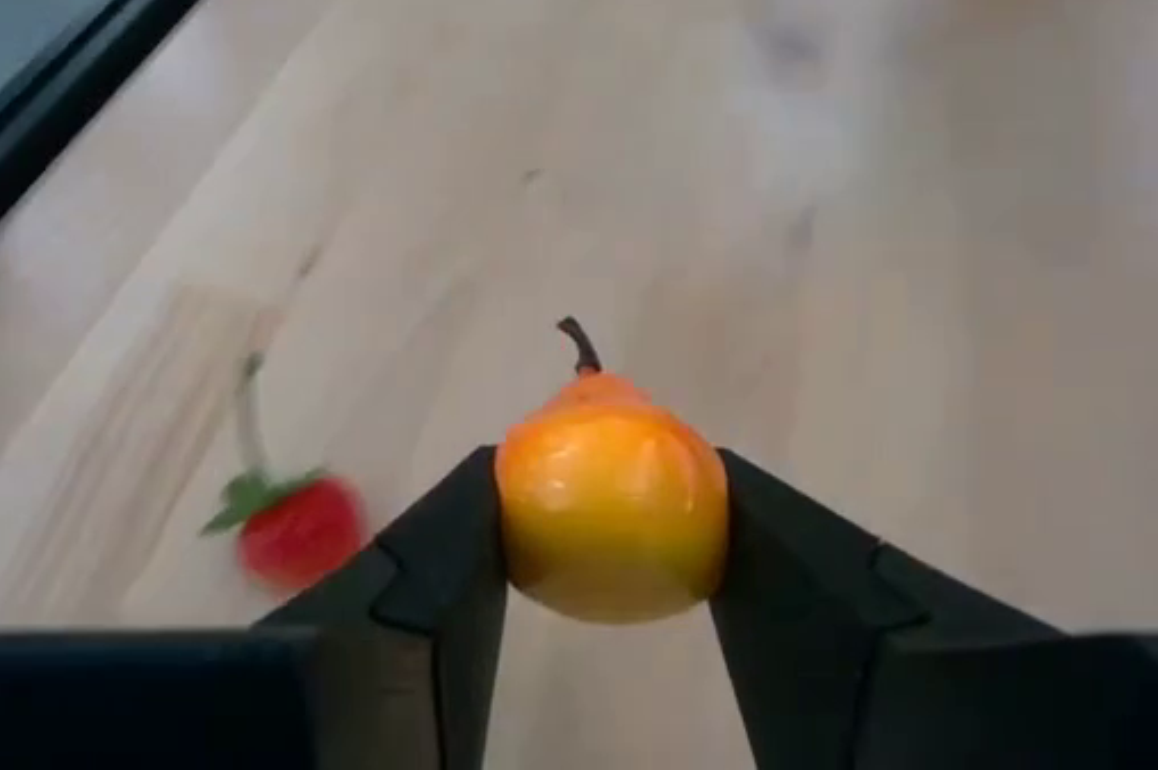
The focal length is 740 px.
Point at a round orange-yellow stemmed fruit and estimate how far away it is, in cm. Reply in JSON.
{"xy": [612, 474], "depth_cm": 8.9}
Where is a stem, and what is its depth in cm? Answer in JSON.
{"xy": [566, 326], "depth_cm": 20.2}
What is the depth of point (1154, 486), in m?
0.197
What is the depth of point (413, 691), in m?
0.055
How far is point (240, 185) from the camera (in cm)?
22.7
